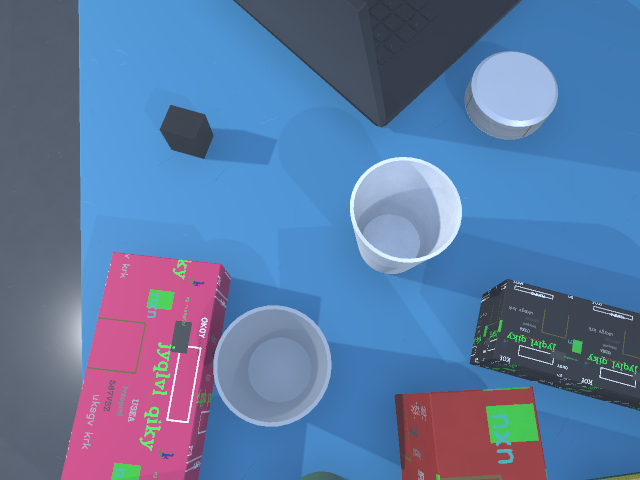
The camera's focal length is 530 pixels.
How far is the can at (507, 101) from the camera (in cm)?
52.4
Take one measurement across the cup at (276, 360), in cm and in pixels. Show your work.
True span ≈ 8.9 cm
Opposite edges: (229, 408), (314, 323)
Apparent span = √((314 - 229)² + (408 - 323)²) = 120 px
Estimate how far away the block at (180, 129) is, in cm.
53.0
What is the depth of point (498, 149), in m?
0.541
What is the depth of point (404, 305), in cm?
49.5
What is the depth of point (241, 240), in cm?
51.3
